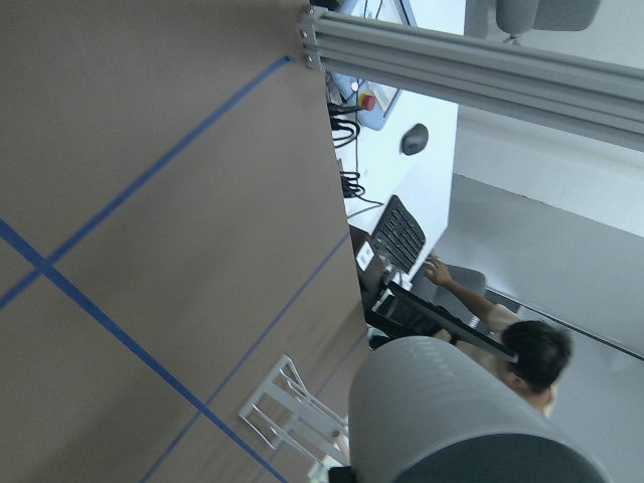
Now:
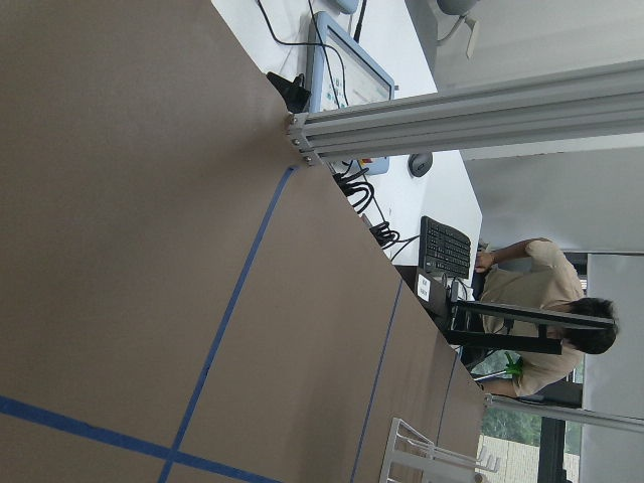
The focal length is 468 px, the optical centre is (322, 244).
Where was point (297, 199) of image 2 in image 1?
[280, 94]
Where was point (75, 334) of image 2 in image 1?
out of view
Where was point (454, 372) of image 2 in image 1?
[356, 348]
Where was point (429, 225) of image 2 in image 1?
[395, 205]
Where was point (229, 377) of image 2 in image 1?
[138, 226]
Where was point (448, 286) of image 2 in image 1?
[387, 270]
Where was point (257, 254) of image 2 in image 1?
[217, 122]
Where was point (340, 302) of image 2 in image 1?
[280, 219]
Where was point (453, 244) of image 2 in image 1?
[409, 235]
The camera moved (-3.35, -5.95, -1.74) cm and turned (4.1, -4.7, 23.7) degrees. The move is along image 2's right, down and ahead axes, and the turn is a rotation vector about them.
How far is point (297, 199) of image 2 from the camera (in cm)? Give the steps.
In image 1: (280, 94)
Lens distortion: small
Corrected for the turn = (280, 94) rotated by (-4.1, 4.7, -23.7) degrees = (269, 151)
Disparity in y = 151 − 199 = -48 px
Pixels from centre = 151 − 244 = -93 px
Depth = (focal length × move down − pixels from centre × move ahead) ÷ disparity = (468 × (-5.95) − (-93) × (-1.74)) ÷ (-48) = (-2784.6 − 161.82) ÷ (-48) = -2946.42 ÷ (-48) = 61.4 cm
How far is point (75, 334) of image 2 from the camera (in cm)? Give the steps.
In image 1: out of view, so can't triangulate
Depth by eye ≈ 36.0 cm
